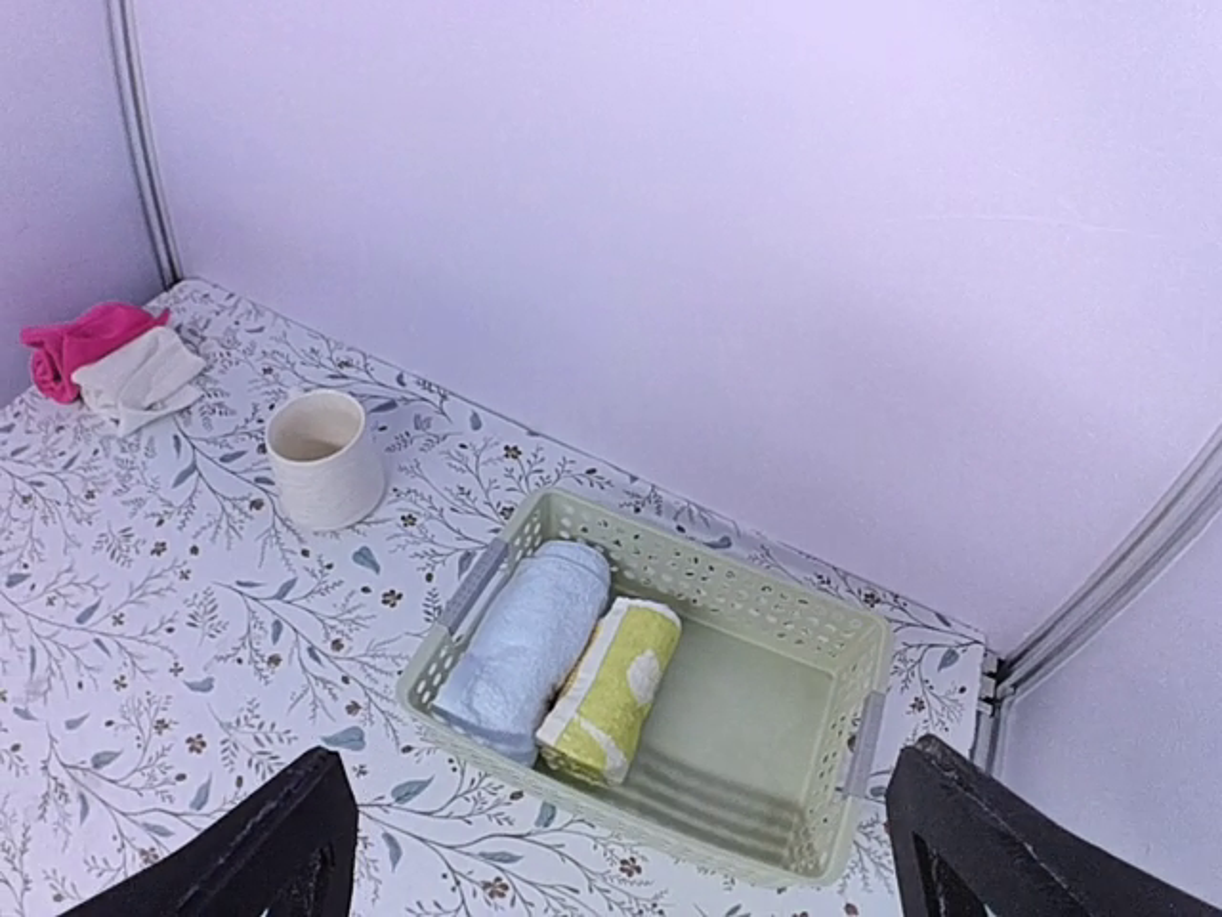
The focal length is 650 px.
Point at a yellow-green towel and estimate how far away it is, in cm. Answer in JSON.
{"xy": [587, 736], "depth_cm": 38.5}
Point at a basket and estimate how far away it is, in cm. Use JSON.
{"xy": [745, 784], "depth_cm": 42.3}
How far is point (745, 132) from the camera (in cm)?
38.8
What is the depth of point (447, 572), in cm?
52.4
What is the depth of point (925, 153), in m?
0.343
